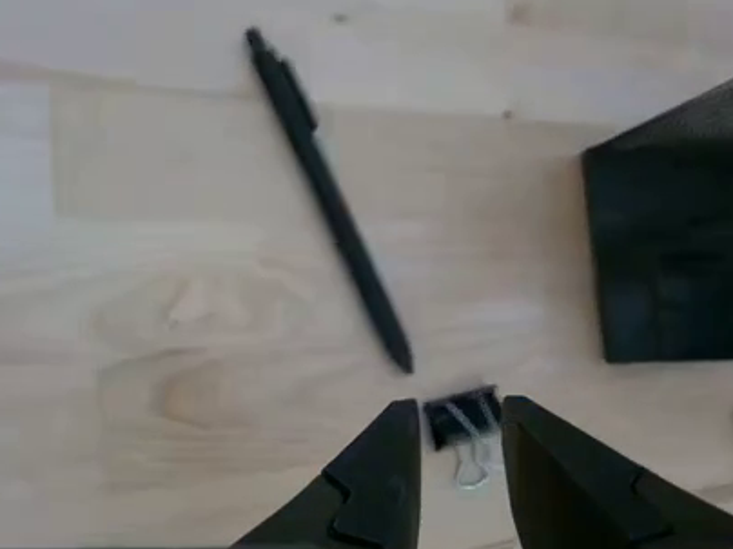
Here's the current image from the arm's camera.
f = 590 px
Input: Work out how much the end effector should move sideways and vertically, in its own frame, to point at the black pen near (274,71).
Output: left: 6.0 centimeters and up: 6.6 centimeters
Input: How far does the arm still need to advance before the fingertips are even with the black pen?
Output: 14.9 centimeters
